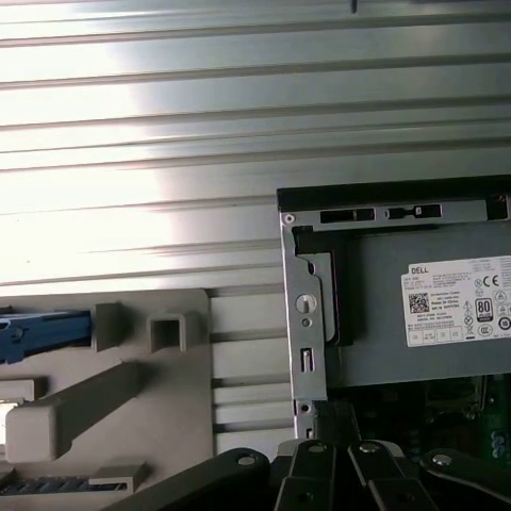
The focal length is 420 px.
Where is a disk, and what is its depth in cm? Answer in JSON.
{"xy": [9, 336], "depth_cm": 23.3}
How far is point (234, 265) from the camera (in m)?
0.37
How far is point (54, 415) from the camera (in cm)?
22.6
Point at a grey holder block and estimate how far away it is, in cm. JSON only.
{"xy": [83, 395], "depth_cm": 26.4}
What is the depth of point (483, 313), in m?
0.22
